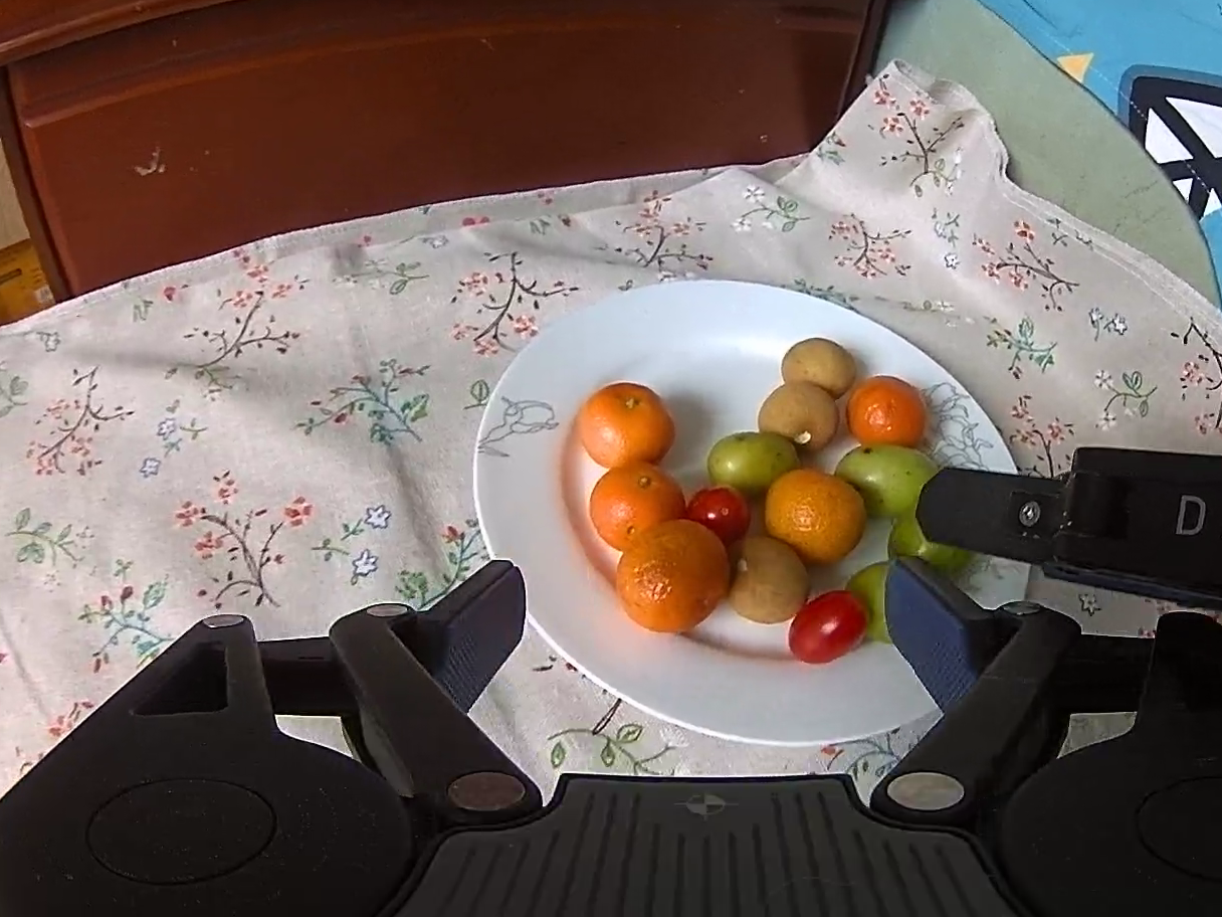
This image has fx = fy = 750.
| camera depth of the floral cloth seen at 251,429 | 24.2 centimetres |
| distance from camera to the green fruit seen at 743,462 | 25.0 centimetres |
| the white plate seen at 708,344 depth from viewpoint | 31.4 centimetres |
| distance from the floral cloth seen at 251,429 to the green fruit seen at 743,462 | 18.2 centimetres |
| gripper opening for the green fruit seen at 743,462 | 2.1 centimetres |
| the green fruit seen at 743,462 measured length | 3.1 centimetres |
